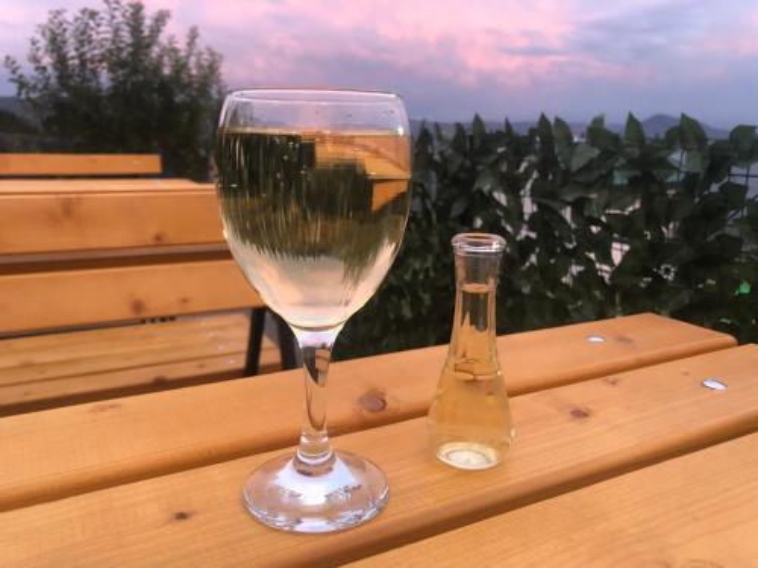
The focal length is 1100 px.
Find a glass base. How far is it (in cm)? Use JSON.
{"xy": [316, 494], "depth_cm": 49.2}
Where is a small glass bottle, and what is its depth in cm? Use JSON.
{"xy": [473, 364], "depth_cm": 53.6}
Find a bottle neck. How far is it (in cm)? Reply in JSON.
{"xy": [475, 309], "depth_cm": 52.6}
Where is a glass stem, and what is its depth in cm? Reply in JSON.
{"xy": [314, 400], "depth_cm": 49.0}
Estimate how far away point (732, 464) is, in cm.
53.2
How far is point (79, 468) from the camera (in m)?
0.53
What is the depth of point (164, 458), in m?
0.55
